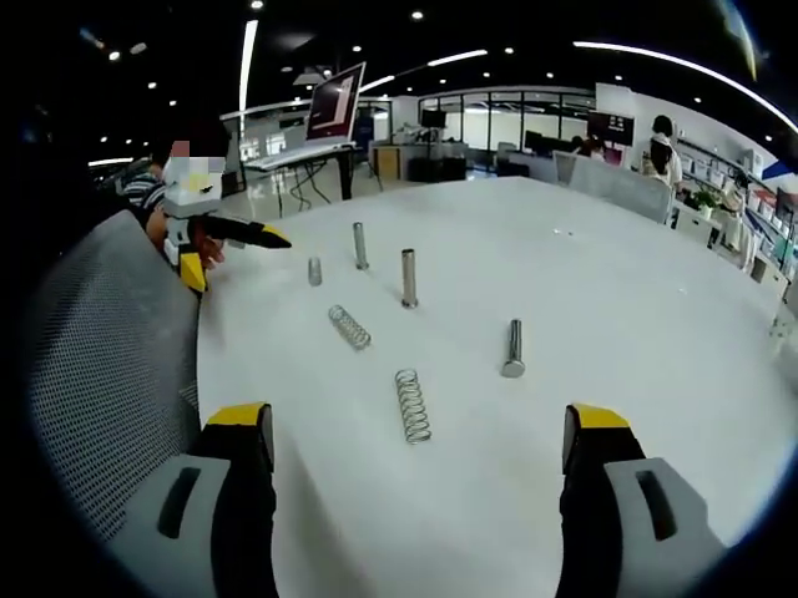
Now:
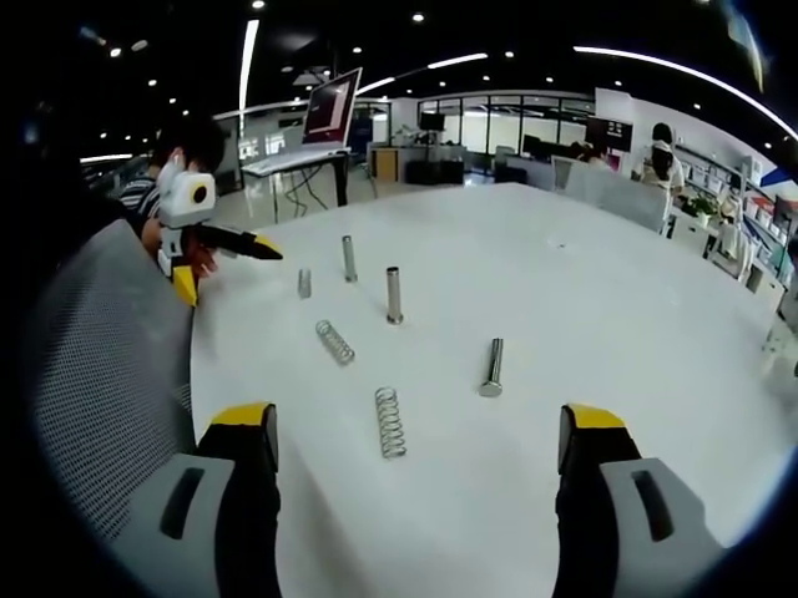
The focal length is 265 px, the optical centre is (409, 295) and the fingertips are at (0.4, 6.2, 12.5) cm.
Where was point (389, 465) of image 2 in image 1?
[410, 451]
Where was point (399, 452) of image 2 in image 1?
[424, 436]
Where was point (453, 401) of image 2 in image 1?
[474, 382]
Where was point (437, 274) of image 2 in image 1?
[448, 261]
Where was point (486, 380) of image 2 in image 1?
[509, 359]
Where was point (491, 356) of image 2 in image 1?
[512, 337]
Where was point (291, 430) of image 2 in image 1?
[292, 425]
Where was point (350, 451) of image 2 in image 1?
[369, 438]
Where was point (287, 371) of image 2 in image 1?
[299, 358]
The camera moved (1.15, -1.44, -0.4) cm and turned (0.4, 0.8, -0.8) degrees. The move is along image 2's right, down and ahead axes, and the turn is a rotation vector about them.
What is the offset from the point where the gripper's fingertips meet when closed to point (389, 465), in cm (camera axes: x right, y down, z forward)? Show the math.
Match in image 1: (410, 451)
Lens distortion: too large to triangulate
Estimated depth ≈ 14.4 cm
Right of the camera ≈ -1.3 cm
Down from the camera ≈ 10.9 cm
Offset = (right, down, depth) - fingertips = (-1.3, 10.9, 14.4) - (0.4, 6.2, 12.5) = (-1.7, 4.7, 1.9) cm
Is that point where the fingertips would close? no
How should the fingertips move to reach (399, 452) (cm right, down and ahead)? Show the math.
Match in image 1: (424, 436)
Lens distortion: too large to triangulate
Estimated depth ≈ 15.2 cm
Right of the camera ≈ -0.7 cm
Down from the camera ≈ 10.4 cm
Offset = (right, down, depth) - fingertips = (-0.7, 10.4, 15.2) - (0.4, 6.2, 12.5) = (-1.1, 4.2, 2.7) cm
Is that point where the fingertips would close? no
